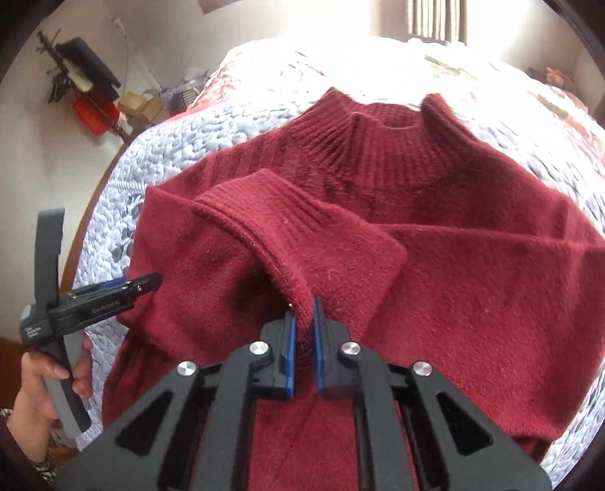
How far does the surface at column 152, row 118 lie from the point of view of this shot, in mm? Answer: about 1606 mm
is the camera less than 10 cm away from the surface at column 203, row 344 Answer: no
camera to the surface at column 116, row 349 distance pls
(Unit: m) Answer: about 0.218 m
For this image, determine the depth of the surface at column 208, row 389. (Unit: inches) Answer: about 2.5 in
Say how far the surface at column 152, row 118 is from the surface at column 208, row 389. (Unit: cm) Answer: about 245.7 cm
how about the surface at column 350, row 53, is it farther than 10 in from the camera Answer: yes
